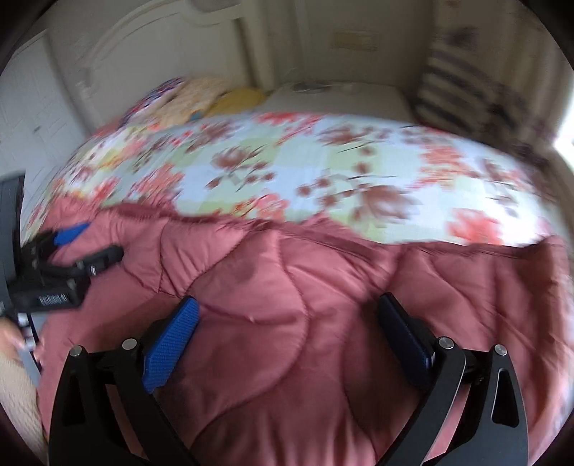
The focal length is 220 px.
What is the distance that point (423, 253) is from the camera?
4.78 inches

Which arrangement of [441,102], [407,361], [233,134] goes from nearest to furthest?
1. [407,361]
2. [233,134]
3. [441,102]

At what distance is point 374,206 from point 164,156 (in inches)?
12.17

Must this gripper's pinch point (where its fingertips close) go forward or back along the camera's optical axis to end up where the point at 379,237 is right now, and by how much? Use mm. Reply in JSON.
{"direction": "forward", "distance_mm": 32}

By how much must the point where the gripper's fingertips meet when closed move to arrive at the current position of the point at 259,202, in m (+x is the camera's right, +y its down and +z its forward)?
(-0.027, -0.068, 0.071)

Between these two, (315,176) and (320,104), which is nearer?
(315,176)

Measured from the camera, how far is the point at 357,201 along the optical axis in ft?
0.604

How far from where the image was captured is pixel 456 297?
3.59 inches

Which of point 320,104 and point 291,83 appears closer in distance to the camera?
point 320,104

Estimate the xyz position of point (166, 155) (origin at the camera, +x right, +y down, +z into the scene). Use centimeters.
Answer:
(-19.1, -12.9, 29.4)

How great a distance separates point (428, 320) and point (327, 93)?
2.684ft

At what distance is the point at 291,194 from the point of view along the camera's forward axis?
7.86 inches

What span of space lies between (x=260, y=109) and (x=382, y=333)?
2.509 ft

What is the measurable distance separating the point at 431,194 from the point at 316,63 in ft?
2.825

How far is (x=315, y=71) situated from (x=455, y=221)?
89.7cm

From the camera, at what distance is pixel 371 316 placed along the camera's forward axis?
10.4cm

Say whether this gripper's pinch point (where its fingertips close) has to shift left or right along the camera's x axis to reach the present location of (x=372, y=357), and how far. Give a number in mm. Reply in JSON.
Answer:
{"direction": "right", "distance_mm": 39}

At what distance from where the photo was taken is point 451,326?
8.2 cm

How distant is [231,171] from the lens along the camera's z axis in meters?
0.234

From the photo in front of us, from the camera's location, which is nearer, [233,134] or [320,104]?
[233,134]

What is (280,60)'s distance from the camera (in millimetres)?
720

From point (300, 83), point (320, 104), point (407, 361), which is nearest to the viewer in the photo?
point (407, 361)

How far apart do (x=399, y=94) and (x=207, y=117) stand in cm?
76.3

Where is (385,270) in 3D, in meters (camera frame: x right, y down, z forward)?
(0.056, 0.019, 0.117)

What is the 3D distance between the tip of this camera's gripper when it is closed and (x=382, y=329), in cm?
5.8

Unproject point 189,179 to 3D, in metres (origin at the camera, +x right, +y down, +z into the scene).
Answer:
(-0.119, -0.070, 0.242)

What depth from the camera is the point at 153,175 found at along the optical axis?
26.7 cm
